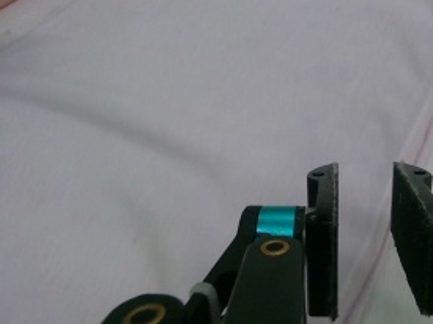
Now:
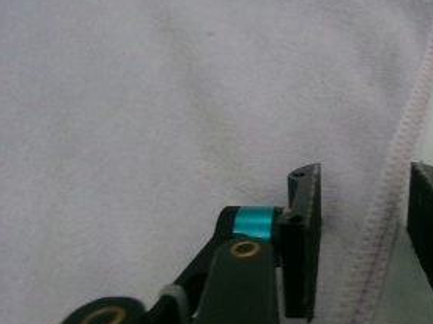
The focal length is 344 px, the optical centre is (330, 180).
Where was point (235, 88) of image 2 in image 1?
[348, 39]
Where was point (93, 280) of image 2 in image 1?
[277, 123]
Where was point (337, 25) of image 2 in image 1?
[409, 7]
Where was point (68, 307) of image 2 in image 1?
[265, 133]
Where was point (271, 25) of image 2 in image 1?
[367, 9]
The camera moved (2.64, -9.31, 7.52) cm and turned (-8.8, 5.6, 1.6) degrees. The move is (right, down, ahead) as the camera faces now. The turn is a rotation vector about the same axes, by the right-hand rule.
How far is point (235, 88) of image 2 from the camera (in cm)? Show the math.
Match in image 1: (348, 39)
Lens distortion: small
With the camera's turn undone = (348, 39) rotated by (8.8, -5.6, -1.6) degrees = (309, -27)
Disparity in y = -27 - 88 = -115 px
Pixels from centre = -27 - 180 = -207 px
Depth = (focal length * move down - pixels from centre * move ahead) / disparity = (344 * (-9.31) - (-207) * 7.52) / (-115) = (-3202.64 - (-1556.64)) / (-115) = -1646 / (-115) = 14.3 cm
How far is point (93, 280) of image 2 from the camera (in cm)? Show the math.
Match in image 1: (277, 123)
Lens distortion: small
With the camera's turn undone = (277, 123) rotated by (8.8, -5.6, -1.6) degrees = (237, 67)
Disparity in y = 67 - 280 = -213 px
Pixels from centre = 67 - 180 = -113 px
Depth = (focal length * move down - pixels from centre * move ahead) / disparity = (344 * (-9.31) - (-113) * 7.52) / (-213) = (-3202.64 - (-849.76)) / (-213) = -2352.88 / (-213) = 11.0 cm
